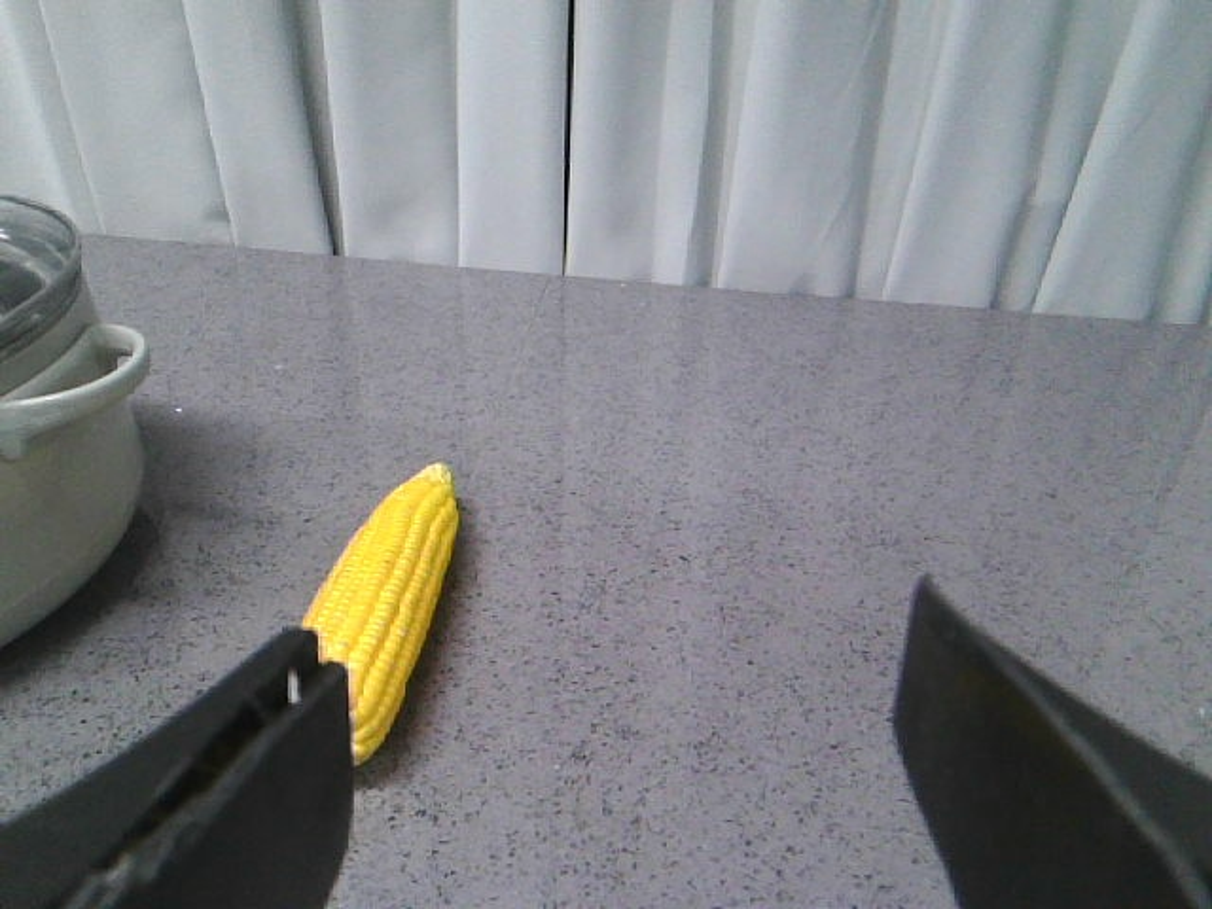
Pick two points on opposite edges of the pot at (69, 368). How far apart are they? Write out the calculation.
Real span: about 16.2 cm
Opposite edges: (74, 228), (74, 589)
Span in the image = 589 - 228 = 361 px
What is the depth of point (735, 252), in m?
0.769
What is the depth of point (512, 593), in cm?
45.4
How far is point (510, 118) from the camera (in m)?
0.726
